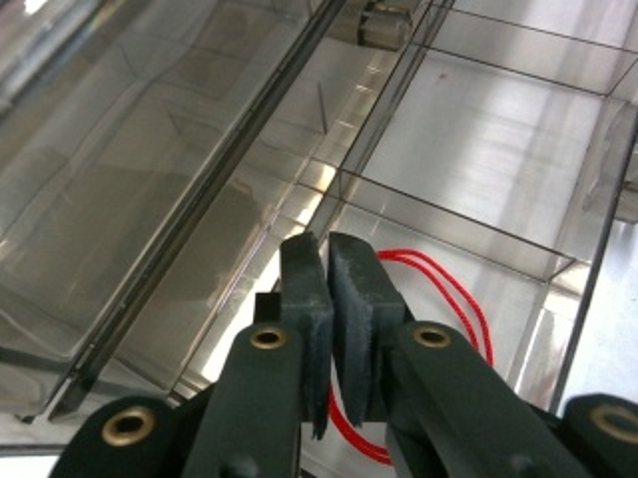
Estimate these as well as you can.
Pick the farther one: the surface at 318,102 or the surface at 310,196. The surface at 310,196.
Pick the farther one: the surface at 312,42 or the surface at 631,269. The surface at 631,269.
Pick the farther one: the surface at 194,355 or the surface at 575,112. The surface at 575,112.
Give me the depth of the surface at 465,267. About 0.133 meters.
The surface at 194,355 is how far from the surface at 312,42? About 0.093 meters.
